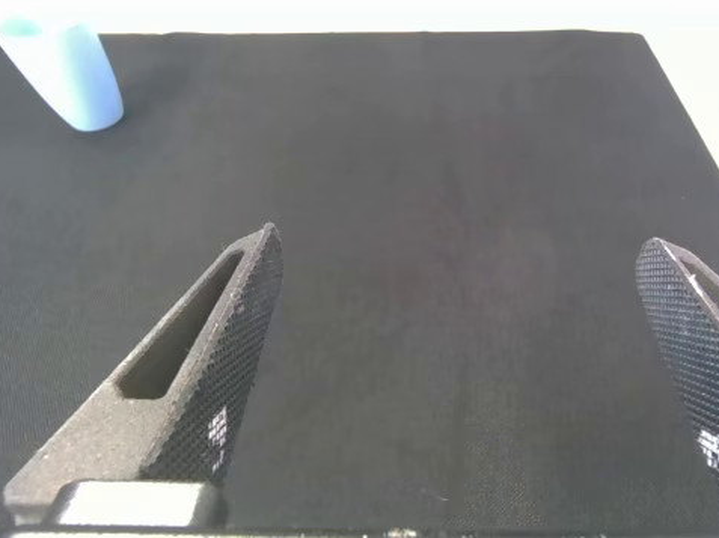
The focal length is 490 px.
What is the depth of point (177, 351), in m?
0.087
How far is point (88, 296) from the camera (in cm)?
35.4
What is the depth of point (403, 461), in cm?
27.4
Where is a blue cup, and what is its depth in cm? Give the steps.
Pixel: (62, 71)
Opposite edges: (35, 89), (98, 36)
Size in the image = sqrt((98 - 35)**2 + (89 - 36)**2) = 82 px
Real size ~ 7.8 cm
Distance from the camera = focal length * real size / size in the image = 490 * 7.8 / 82 = 46.6 cm
